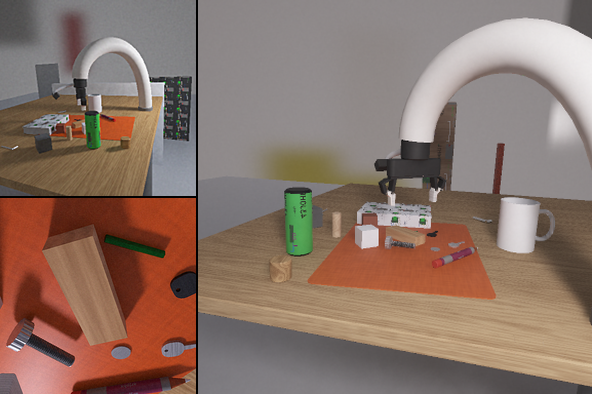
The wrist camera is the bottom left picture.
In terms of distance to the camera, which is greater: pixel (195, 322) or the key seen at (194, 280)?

pixel (195, 322)

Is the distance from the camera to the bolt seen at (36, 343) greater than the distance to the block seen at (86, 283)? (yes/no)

Yes.

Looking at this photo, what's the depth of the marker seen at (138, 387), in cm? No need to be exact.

27

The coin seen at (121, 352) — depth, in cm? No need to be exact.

24

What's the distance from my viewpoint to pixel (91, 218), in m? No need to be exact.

0.16

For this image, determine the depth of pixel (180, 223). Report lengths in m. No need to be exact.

0.16

